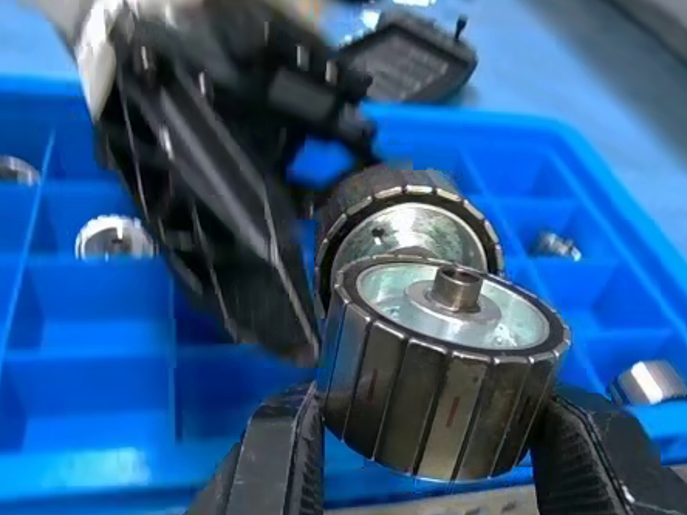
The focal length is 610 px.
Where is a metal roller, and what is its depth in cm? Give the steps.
Location: (443, 368)
Endpoints: (332, 337), (544, 398)
Span in pixels = sqrt((544 - 332)**2 + (398 - 337)**2) = 221 px
True span ~ 3.1 cm
Distance from the camera = focal length * true span / span in pixels = 610 * 3.1 / 221 = 8.6 cm
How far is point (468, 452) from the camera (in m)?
0.09
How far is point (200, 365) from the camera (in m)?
0.22
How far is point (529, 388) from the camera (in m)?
0.08
